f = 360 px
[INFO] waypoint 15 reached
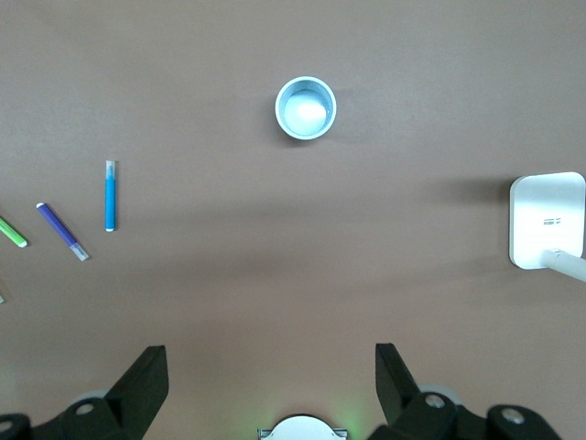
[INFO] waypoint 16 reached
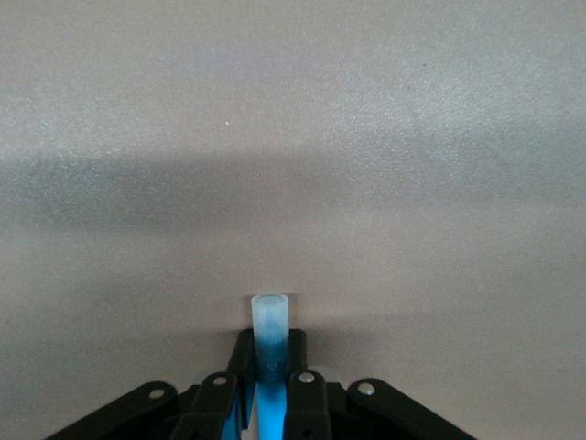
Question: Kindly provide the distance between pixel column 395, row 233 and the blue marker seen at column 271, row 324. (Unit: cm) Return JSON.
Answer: {"value_cm": 6.3}

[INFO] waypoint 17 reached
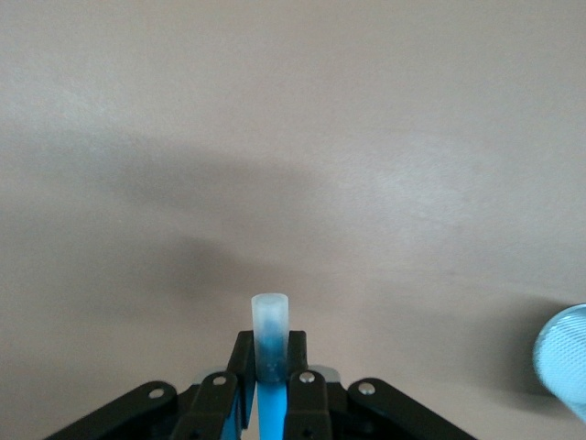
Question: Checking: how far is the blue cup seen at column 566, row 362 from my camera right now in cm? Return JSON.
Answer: {"value_cm": 26.4}

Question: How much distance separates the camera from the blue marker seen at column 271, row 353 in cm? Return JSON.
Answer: {"value_cm": 14.4}

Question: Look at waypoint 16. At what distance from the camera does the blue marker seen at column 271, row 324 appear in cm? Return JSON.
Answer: {"value_cm": 14.4}

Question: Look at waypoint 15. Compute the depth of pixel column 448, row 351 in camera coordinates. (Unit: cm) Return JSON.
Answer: {"value_cm": 68.9}

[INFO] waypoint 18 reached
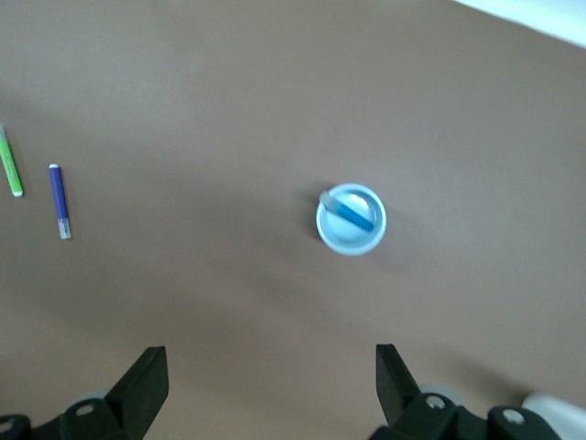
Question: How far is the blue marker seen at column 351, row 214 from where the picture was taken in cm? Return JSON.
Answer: {"value_cm": 52.2}

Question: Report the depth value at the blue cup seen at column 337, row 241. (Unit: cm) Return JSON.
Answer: {"value_cm": 51.8}

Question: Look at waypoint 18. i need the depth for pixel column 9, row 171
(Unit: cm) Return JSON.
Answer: {"value_cm": 63.0}

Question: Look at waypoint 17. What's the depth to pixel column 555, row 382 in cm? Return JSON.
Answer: {"value_cm": 26.4}

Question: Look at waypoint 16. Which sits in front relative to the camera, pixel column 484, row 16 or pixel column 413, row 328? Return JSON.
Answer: {"value": "pixel column 484, row 16"}

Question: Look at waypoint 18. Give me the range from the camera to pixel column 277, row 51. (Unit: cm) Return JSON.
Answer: {"value_cm": 56.0}

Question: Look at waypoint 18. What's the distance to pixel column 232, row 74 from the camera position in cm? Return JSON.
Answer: {"value_cm": 57.2}

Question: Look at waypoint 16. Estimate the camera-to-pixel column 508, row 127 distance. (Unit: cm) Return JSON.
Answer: {"value_cm": 14.1}

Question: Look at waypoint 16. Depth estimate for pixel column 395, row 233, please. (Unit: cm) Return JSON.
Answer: {"value_cm": 14.7}

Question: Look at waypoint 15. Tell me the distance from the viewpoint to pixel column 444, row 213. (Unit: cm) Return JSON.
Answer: {"value_cm": 63.7}

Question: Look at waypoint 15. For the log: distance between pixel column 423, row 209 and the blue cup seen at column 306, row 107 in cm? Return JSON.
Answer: {"value_cm": 27.5}

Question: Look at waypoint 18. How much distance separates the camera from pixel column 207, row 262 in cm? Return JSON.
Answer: {"value_cm": 59.5}

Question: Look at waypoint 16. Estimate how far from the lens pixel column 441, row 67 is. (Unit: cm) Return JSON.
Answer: {"value_cm": 13.6}

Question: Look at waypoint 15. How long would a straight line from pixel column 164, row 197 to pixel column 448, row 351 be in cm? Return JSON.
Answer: {"value_cm": 61.9}

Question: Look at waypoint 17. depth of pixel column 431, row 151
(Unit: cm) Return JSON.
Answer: {"value_cm": 26.0}

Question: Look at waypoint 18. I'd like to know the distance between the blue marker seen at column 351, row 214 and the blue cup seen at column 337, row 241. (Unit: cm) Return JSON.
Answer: {"value_cm": 4.5}

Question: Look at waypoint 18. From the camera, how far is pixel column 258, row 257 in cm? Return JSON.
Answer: {"value_cm": 58.2}

